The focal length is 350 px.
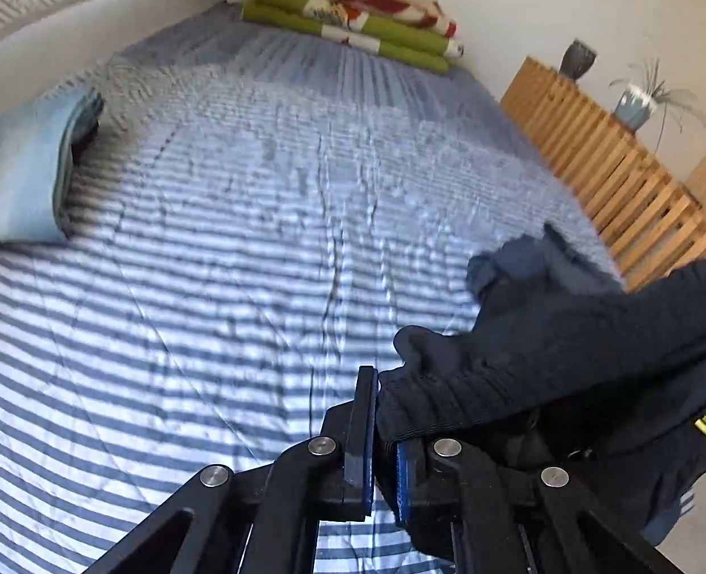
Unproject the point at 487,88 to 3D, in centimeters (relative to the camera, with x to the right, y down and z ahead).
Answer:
(72.5, -111.2, 160.3)

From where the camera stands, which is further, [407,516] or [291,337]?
[291,337]

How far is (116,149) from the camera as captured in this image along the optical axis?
413 mm

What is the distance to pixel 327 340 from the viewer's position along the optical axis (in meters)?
0.346

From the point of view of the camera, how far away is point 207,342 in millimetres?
304

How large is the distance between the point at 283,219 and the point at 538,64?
130.6cm

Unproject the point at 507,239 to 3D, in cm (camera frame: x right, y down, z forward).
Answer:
(26.8, -8.4, 56.0)

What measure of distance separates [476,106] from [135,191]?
1.150m

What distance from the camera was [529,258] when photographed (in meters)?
0.435

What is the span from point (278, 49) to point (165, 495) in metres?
1.118

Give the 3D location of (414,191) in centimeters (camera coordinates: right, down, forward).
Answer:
(10.0, -15.7, 55.2)

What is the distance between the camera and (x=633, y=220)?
0.661m

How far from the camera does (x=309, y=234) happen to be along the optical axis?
425mm

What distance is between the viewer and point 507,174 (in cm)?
73.9

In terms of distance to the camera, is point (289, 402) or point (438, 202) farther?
point (438, 202)

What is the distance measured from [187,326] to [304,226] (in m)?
0.195

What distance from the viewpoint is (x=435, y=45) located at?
1.108 metres

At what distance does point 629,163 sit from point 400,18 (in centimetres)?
97.8

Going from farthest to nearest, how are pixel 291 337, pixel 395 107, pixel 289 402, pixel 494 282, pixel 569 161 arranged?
1. pixel 569 161
2. pixel 395 107
3. pixel 494 282
4. pixel 291 337
5. pixel 289 402

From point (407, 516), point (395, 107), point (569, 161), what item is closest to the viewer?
point (407, 516)

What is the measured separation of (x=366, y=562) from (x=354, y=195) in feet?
1.495

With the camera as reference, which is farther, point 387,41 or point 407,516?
point 387,41

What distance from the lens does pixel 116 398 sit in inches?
9.52
